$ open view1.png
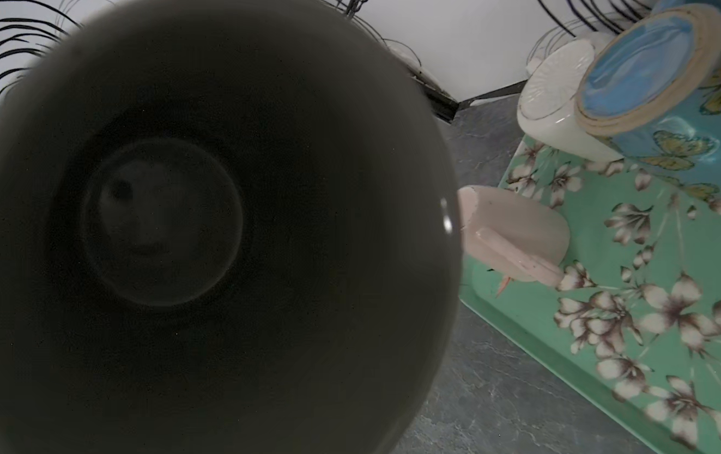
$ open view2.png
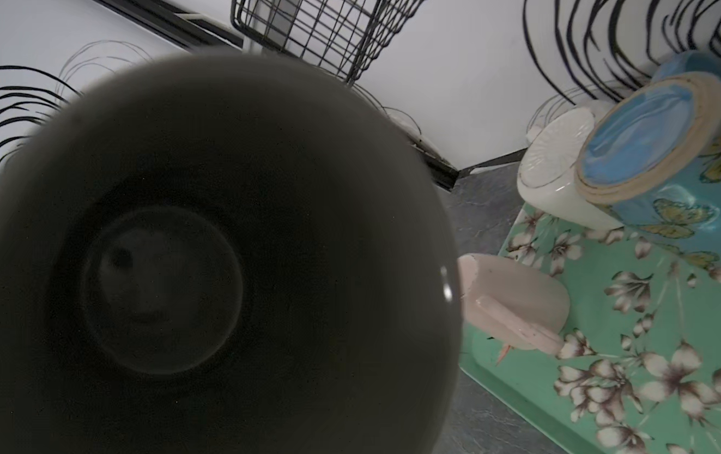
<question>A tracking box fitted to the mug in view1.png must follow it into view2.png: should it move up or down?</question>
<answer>Down</answer>
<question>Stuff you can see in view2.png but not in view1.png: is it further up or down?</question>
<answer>Up</answer>
